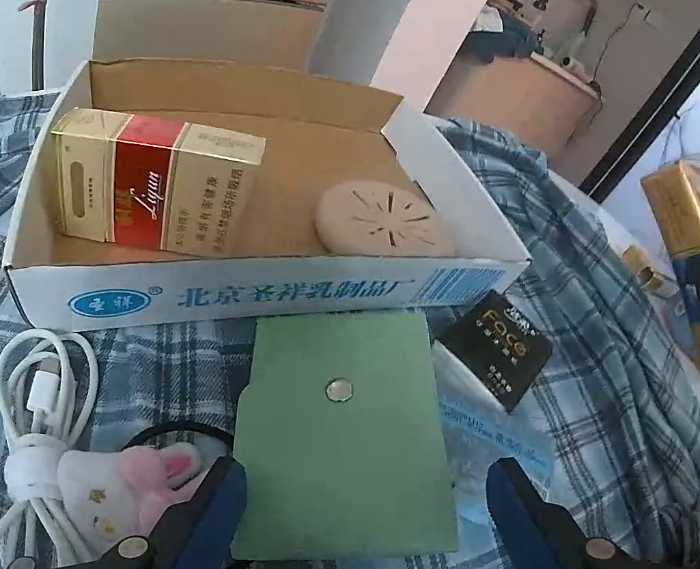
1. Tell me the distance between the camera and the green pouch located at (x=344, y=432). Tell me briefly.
Somewhere near 12.4 centimetres.
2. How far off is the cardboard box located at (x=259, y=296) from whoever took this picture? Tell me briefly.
Estimated at 16.2 centimetres.
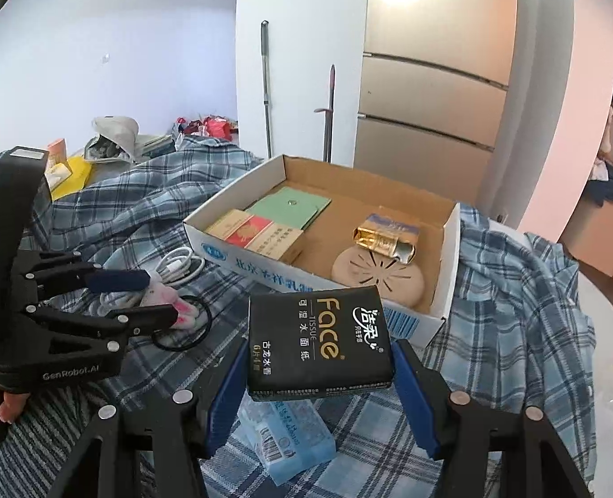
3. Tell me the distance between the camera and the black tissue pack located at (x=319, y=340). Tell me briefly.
Somewhere near 11.1 centimetres.
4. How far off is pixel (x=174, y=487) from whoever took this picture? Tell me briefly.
Estimated at 3.7 centimetres.
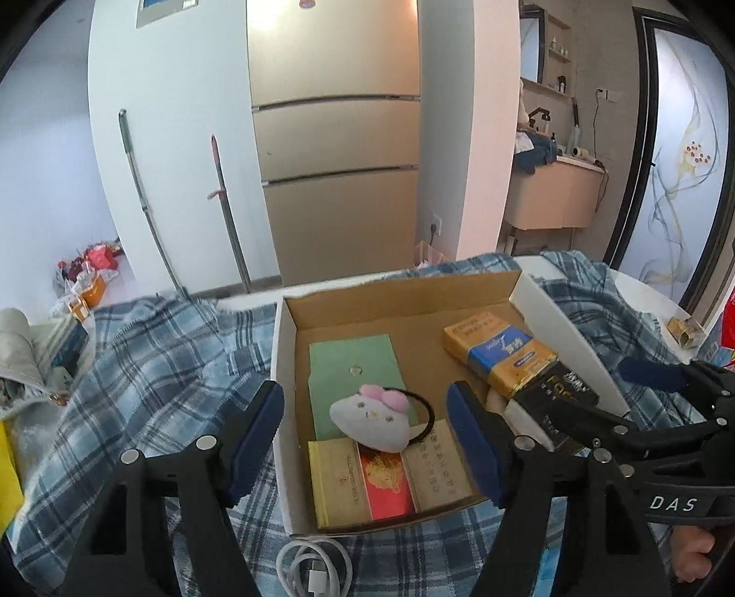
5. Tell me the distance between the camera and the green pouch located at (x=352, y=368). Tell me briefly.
Somewhere near 21.8 centimetres.
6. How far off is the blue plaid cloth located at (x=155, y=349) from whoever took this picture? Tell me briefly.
Estimated at 21.6 centimetres.
